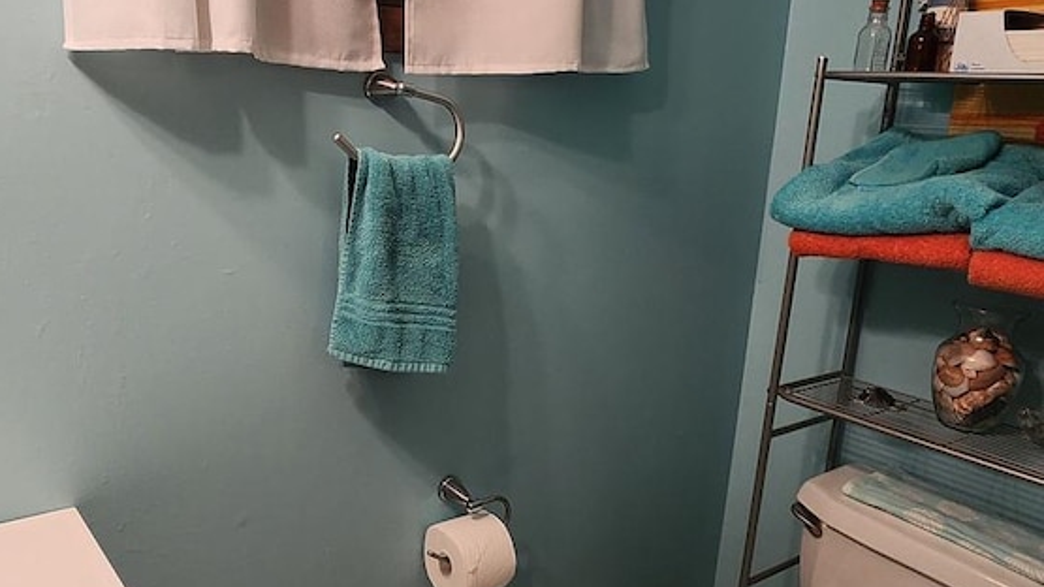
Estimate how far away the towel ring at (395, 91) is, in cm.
120.3
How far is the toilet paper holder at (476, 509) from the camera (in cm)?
147.1
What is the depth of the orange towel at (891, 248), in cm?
129.4
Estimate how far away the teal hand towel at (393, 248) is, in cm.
121.3
